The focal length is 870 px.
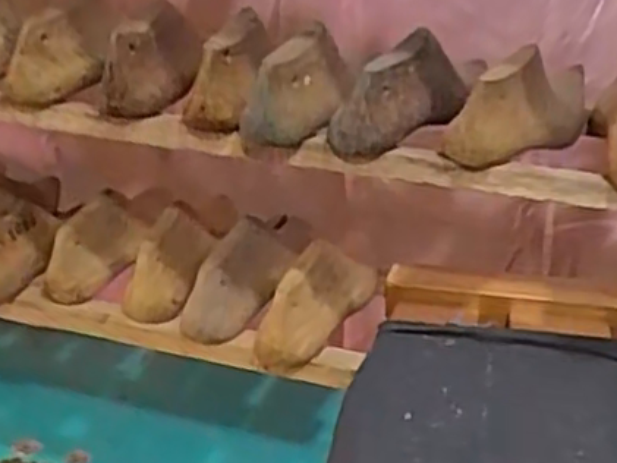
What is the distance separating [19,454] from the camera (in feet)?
3.311

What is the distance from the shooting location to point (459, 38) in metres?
1.121

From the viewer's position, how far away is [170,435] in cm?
104.9

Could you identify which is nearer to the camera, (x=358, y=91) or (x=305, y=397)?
(x=358, y=91)

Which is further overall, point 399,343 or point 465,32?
point 465,32

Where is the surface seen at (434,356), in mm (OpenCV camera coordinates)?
(107, 107, 741)

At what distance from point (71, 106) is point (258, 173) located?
1.514ft

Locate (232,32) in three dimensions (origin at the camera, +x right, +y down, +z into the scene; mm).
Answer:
(-64, -168, 739)

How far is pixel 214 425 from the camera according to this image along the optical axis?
1066 mm

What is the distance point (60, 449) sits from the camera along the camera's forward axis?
1.026 metres

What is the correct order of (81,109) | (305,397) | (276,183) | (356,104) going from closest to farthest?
(356,104), (81,109), (305,397), (276,183)

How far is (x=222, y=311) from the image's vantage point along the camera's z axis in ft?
2.611

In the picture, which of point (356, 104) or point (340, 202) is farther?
point (340, 202)

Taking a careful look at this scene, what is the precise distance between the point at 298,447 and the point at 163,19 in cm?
52.6

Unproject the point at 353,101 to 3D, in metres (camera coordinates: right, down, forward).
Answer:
(0.035, -0.099, 0.666)

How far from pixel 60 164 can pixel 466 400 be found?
2.220ft

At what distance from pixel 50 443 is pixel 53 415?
1.94 inches

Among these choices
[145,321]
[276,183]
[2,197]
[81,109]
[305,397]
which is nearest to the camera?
[81,109]

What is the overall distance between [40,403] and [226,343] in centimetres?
41.4

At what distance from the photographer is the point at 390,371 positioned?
2.381 ft

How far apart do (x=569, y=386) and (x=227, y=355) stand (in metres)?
0.301

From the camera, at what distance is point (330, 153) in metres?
0.700

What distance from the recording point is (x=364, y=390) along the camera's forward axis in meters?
0.710
